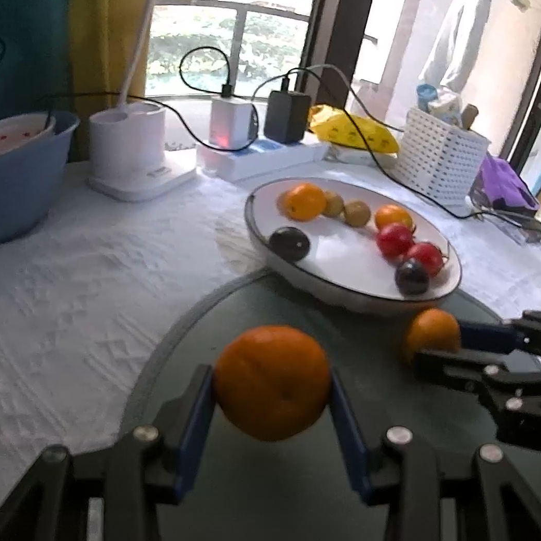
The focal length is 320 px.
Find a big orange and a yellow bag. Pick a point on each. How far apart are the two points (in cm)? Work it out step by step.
Big orange: at (273, 371), depth ≈ 10.3 cm
Yellow bag: at (330, 123), depth ≈ 38.8 cm
Gap across the image ≈ 27.7 cm
Depth gap = 38.8 − 10.3 = 28.5 cm
Total distance = √(gap across the image² + depth gap²) = √(27.7² + 28.5²) = 39.7 cm
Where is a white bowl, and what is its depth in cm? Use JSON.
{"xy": [345, 271], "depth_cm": 23.0}
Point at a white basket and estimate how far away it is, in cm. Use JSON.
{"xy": [440, 156], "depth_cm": 33.4}
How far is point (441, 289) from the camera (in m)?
0.207
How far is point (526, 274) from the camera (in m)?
0.303
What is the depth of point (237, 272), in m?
0.220
